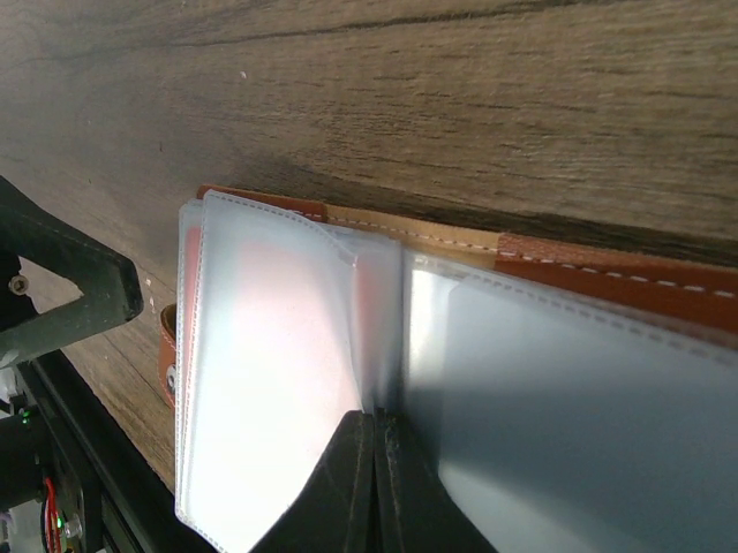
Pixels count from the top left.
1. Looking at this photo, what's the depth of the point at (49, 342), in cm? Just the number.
12.1
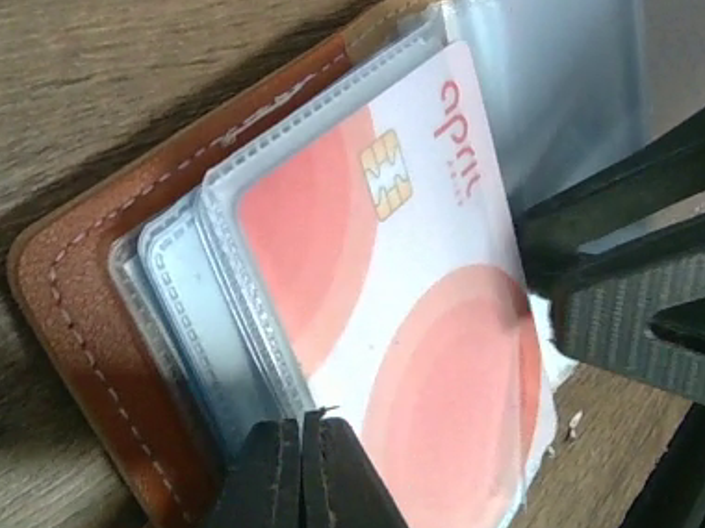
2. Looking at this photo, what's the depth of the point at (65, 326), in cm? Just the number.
7.7
